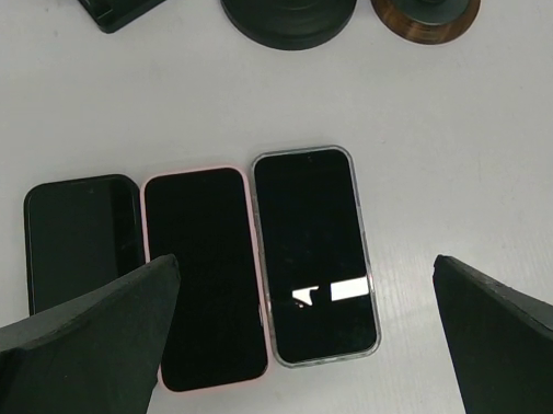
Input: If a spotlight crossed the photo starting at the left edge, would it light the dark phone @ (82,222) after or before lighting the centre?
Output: before
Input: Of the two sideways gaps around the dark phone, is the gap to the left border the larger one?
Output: no
